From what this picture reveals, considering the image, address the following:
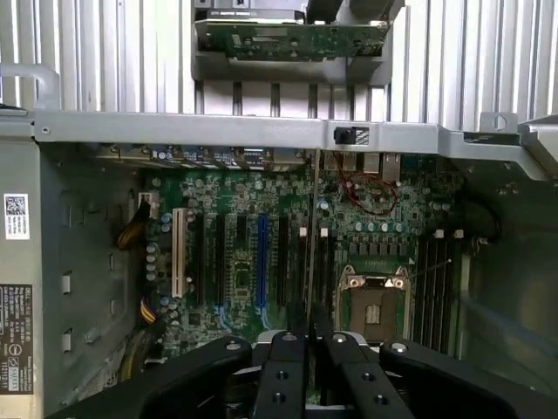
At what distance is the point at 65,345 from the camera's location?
22.3 centimetres

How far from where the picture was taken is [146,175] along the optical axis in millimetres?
342

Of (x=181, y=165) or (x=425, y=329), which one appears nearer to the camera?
(x=181, y=165)

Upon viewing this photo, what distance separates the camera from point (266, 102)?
36.0 cm

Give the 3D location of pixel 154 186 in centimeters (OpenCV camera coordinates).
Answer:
(-12.3, -2.7, 34.2)

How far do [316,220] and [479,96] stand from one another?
0.745 feet

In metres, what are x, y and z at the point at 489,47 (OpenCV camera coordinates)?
(0.230, -0.180, 0.369)

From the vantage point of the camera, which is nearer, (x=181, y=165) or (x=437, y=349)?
(x=181, y=165)

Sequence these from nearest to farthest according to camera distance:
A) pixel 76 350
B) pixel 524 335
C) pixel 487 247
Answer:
pixel 76 350, pixel 524 335, pixel 487 247

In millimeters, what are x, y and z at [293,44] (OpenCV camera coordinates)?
(13, -149, 303)

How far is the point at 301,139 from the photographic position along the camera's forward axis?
0.193 meters

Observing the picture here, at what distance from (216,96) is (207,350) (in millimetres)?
306

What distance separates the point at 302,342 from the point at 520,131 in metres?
0.204

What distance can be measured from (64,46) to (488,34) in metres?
0.445

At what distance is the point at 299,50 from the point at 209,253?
0.213 m

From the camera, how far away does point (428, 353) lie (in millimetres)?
97

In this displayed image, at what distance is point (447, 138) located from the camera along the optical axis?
20.9 centimetres

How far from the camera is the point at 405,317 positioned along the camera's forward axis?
36.1 centimetres

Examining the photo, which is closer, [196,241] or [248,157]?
[248,157]

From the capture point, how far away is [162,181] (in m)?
0.342

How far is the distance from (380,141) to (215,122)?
94 millimetres

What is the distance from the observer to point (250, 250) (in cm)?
34.9

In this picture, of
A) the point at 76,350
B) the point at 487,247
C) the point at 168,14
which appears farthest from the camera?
the point at 168,14
